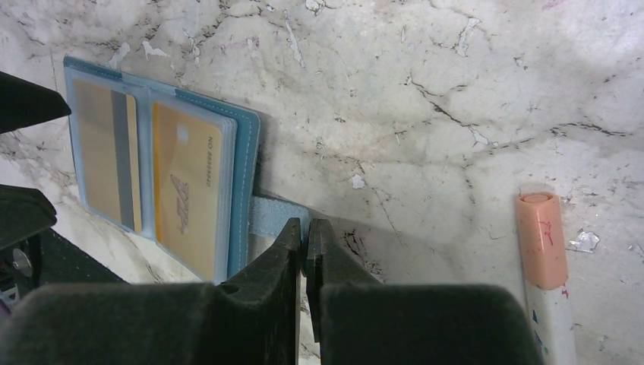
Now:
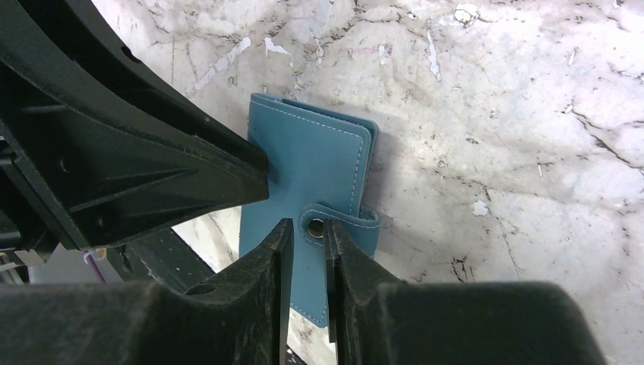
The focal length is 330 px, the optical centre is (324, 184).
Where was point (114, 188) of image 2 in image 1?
moved
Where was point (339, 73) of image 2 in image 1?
[217, 70]
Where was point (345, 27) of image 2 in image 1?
[215, 24]
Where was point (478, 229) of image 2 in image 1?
[360, 201]
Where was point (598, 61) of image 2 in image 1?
[423, 37]
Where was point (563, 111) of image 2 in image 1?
[405, 83]
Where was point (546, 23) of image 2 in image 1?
[378, 5]
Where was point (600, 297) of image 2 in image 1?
[461, 244]
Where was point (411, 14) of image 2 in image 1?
[269, 7]
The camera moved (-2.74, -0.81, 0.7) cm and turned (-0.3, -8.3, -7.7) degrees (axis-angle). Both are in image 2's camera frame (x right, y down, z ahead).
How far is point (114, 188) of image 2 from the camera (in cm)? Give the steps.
In image 1: it moved, so can't triangulate
Depth ≈ 13.2 cm
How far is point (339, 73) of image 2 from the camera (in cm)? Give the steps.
In image 1: (217, 70)
Lens distortion: small
Without the rotation = (217, 70) rotated by (0.3, 8.3, 7.7) degrees = (283, 62)
Disparity in x = 283 − 339 = -56 px
Pixels from centre = 283 − 324 = -41 px
Depth = (focal length × move right − pixels from centre × move ahead) ÷ disparity = (330 × (-2.74) − (-41) × 0.7) ÷ (-56) = (-904.2 − (-28.7)) ÷ (-56) = -875.5 ÷ (-56) = 15.6 cm
